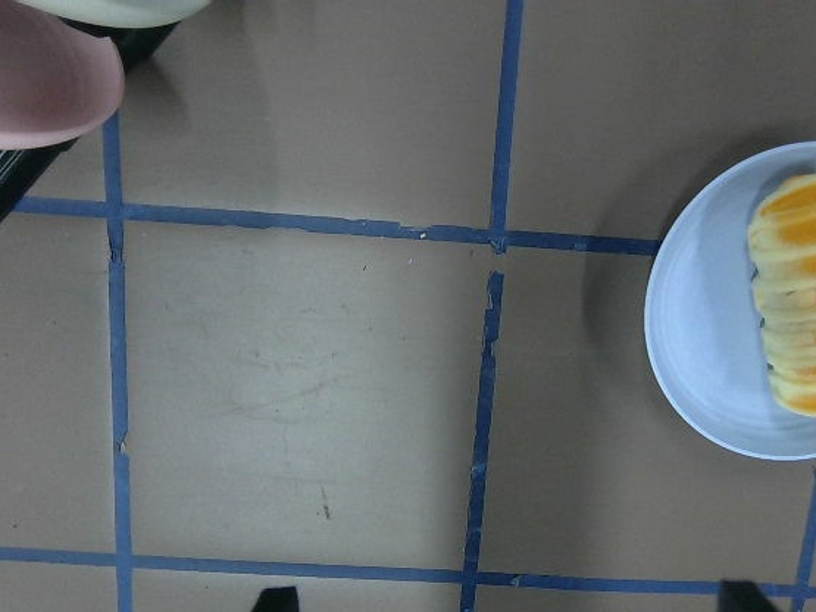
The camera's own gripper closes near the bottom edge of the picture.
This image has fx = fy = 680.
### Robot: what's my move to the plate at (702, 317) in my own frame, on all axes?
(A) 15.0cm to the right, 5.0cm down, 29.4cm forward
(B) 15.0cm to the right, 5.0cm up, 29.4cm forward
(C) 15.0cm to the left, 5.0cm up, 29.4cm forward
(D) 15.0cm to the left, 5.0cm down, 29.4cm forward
B

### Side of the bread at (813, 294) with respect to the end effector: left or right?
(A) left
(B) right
B

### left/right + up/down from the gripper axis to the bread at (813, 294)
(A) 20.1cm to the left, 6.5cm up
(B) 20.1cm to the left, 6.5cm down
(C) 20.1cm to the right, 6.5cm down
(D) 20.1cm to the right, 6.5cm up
D

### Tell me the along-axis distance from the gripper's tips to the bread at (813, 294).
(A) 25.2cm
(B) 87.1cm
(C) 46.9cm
A

